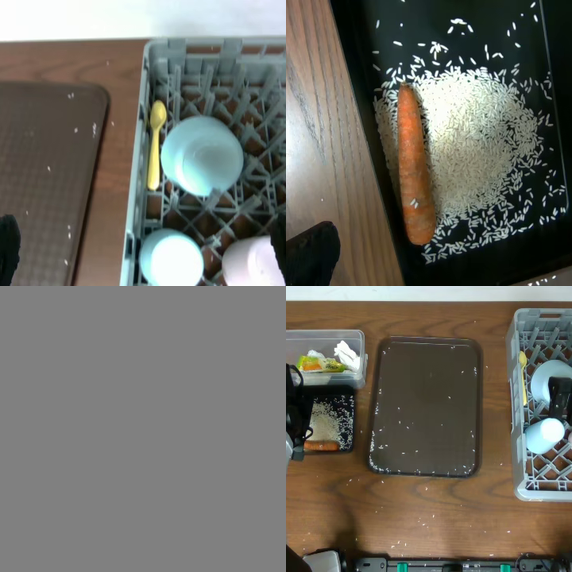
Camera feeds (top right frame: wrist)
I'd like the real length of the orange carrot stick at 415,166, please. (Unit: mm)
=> It's 131 mm long.
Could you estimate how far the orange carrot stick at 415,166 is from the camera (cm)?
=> 20.3 cm or so.
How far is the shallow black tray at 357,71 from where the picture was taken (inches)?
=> 8.0 in, roughly.
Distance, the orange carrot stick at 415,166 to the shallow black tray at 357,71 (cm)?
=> The distance is about 8.8 cm.
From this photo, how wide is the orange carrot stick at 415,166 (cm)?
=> Something like 2.3 cm.
